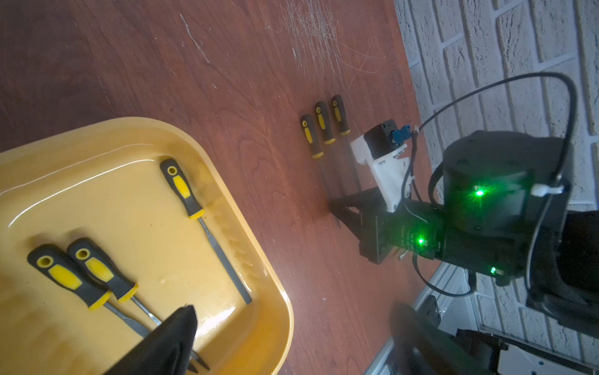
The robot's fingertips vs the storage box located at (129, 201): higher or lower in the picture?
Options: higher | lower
lower

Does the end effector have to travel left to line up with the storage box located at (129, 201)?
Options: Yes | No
Yes

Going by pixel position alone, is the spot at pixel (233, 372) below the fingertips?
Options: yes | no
yes

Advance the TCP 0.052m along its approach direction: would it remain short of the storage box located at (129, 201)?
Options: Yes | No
Yes

